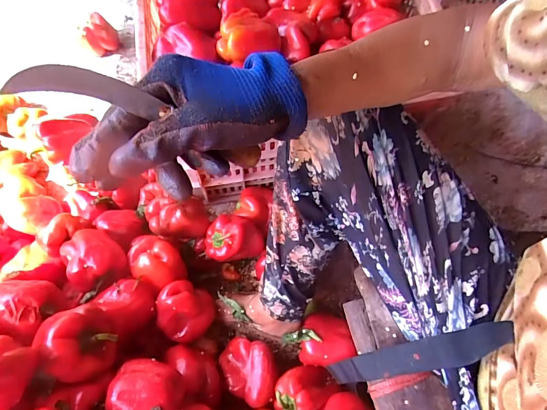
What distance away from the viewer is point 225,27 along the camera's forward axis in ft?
1.873

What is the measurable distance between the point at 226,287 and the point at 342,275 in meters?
0.229

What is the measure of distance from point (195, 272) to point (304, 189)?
343 mm

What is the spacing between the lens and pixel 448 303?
36.4cm

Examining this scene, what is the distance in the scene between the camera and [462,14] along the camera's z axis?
321 mm

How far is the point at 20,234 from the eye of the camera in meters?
0.654

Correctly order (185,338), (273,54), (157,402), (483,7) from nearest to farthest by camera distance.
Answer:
(273,54) < (483,7) < (157,402) < (185,338)

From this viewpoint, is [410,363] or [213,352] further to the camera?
[213,352]

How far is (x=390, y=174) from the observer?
14.49 inches

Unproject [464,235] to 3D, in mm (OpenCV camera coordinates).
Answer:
(198, 32, 374)

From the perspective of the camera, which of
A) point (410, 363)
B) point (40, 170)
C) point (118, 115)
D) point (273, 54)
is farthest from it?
point (40, 170)

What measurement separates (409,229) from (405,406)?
0.757 feet

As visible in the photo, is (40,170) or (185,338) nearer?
(185,338)

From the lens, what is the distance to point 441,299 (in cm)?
36.4

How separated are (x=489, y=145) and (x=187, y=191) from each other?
31.98 inches

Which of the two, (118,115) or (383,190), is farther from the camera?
(383,190)

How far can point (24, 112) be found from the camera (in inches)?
30.19

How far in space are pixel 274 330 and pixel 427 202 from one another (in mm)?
347

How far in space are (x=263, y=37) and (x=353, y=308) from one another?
44.6 cm

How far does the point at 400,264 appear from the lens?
38.7 centimetres

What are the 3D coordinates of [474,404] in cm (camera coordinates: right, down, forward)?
(18.7, 18.6, 33.4)

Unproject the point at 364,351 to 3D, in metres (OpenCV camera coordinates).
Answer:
(0.119, 0.193, 0.472)

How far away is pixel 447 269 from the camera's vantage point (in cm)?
36.5
